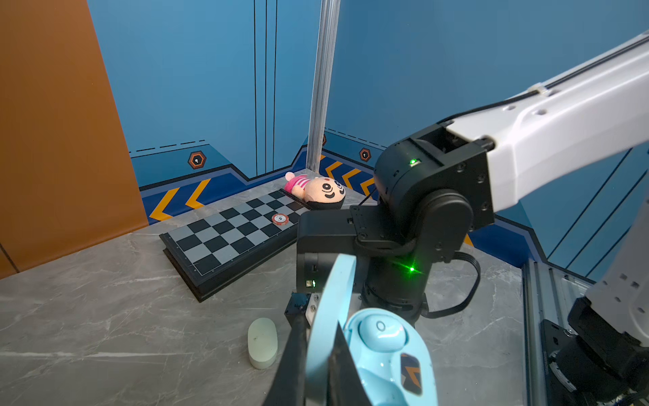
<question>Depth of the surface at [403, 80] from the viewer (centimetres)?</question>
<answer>66.4 centimetres</answer>
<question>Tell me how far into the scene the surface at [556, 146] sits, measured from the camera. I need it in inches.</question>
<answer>5.7 inches</answer>
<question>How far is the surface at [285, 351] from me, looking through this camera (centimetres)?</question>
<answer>7.3 centimetres</answer>
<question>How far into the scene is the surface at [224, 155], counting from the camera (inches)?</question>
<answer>25.2 inches</answer>
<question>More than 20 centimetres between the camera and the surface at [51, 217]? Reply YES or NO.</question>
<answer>YES</answer>
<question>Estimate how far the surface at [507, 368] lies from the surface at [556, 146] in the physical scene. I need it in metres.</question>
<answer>0.375 metres</answer>
